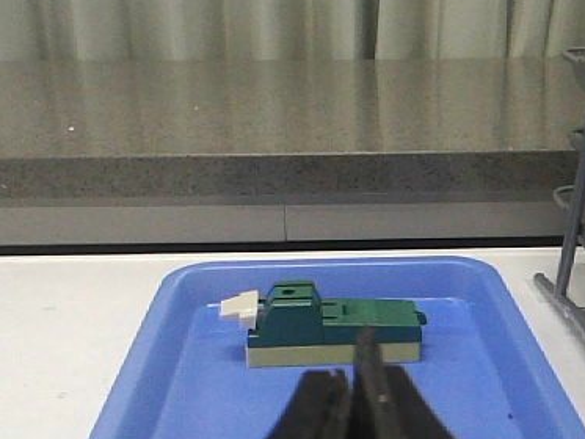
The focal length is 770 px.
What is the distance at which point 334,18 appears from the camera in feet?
3.758

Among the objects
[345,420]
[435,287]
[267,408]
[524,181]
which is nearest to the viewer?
[345,420]

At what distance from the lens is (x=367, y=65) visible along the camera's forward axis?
1.126 metres

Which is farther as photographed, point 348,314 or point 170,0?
point 170,0

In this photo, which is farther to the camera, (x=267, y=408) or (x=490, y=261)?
(x=490, y=261)

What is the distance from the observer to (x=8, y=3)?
1199 millimetres

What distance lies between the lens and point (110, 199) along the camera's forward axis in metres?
0.721

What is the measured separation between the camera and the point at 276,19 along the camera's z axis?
1.142 m

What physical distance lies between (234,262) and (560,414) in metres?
0.297

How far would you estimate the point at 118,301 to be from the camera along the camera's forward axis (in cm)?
63.6

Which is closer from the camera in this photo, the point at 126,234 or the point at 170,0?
the point at 126,234

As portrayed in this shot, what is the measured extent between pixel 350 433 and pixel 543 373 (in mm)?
366

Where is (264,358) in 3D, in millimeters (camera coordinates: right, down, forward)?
(-19, 94, 520)

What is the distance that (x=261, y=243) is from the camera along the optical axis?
2.414ft

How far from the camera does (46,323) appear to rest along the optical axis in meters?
0.606

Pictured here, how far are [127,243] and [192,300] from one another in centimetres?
16.4

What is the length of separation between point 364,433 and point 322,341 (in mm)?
413

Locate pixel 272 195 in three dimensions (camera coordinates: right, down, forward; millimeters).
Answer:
(-19, -22, 714)

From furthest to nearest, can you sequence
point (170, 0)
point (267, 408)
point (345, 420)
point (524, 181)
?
point (170, 0)
point (524, 181)
point (267, 408)
point (345, 420)

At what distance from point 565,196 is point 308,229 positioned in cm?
23.7

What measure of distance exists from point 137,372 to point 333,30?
0.793m

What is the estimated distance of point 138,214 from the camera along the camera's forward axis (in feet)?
2.385

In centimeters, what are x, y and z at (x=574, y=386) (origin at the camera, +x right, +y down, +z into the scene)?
(18.4, 10.9, 48.9)
